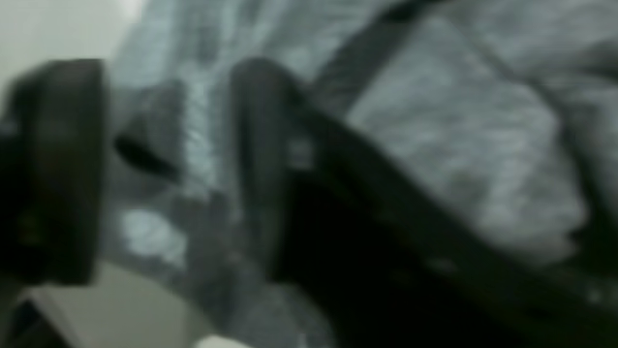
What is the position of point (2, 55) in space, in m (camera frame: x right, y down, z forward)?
(-0.120, -0.046, 0.188)

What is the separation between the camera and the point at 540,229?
7.02 inches

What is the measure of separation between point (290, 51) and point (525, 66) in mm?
70

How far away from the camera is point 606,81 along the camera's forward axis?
0.567 ft

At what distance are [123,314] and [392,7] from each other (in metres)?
0.150

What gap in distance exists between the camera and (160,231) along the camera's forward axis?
0.185 meters

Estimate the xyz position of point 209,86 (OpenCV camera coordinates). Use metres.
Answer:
(-0.033, -0.029, 0.170)

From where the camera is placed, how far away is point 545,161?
175mm

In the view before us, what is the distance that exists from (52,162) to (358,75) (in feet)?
0.374

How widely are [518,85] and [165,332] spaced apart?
0.151 m

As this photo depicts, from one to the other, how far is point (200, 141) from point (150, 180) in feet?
0.075

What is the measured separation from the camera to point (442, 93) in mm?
172

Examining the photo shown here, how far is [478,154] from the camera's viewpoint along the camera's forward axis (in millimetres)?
172

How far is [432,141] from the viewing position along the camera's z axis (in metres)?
0.172

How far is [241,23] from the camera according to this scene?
6.64 inches

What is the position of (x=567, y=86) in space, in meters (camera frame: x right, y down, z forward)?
(0.075, -0.027, 0.173)

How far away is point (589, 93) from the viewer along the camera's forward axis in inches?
6.81

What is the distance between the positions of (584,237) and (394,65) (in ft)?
0.251
